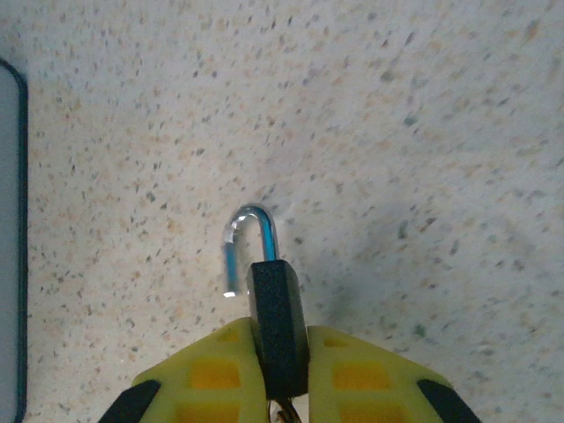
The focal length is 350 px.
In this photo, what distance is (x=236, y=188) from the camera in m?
0.130

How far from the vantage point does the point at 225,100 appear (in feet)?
0.438

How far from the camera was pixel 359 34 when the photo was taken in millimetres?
120

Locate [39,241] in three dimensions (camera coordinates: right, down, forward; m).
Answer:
(-0.112, 0.012, 0.157)

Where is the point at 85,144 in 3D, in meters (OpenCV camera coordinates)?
(-0.089, -0.031, 0.153)

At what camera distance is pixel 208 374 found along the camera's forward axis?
70 millimetres

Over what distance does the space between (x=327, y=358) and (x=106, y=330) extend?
0.364 feet

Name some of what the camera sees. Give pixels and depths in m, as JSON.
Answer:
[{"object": "small black padlock", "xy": [275, 300], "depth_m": 0.081}]

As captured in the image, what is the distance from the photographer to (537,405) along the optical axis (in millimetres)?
98

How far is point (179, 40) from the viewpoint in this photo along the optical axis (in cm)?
14.2

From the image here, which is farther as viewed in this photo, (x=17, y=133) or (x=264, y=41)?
(x=17, y=133)

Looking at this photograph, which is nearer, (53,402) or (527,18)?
(527,18)

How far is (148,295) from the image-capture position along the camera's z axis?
138mm

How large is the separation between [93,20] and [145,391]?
16.6 centimetres

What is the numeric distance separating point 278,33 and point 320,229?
0.248 ft

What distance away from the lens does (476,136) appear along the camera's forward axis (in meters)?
0.107

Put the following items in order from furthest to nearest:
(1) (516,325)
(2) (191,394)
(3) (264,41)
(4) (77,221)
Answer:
(4) (77,221)
(3) (264,41)
(1) (516,325)
(2) (191,394)
